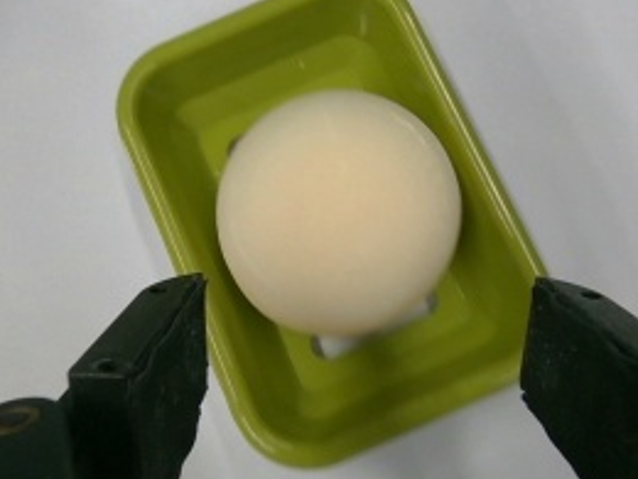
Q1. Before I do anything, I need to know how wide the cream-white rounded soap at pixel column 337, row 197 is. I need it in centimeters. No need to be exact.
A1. Looks like 6 centimeters.

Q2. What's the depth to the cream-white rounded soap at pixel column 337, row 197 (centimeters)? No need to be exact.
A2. Around 13 centimeters.

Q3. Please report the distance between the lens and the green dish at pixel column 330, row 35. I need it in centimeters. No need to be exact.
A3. The depth is 17 centimeters.

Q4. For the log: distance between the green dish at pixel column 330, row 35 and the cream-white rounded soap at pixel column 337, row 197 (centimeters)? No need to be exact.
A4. Roughly 7 centimeters in a straight line.

